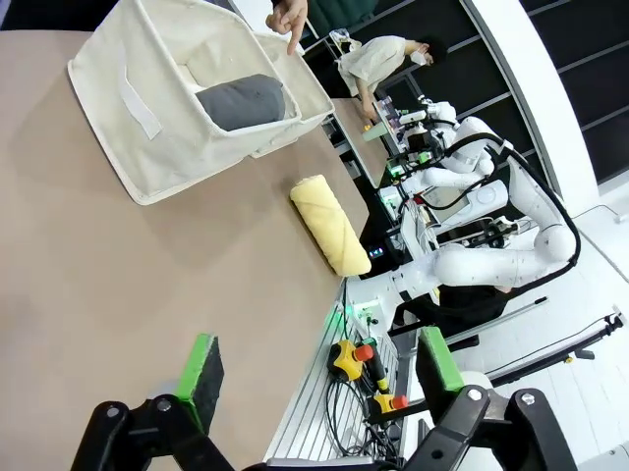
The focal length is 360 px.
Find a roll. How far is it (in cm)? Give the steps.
Location: (329, 224)
Edge pixels: (302, 180), (357, 275)
Apparent span = sqrt((357 - 302)**2 + (275 - 180)**2) = 110 px
Actual span ~ 22.1 cm
Distance from the camera = focal length * actual span / apparent span = 360 * 22.1 / 110 = 72.3 cm
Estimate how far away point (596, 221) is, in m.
3.087
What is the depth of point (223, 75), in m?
0.552
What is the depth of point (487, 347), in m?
2.635
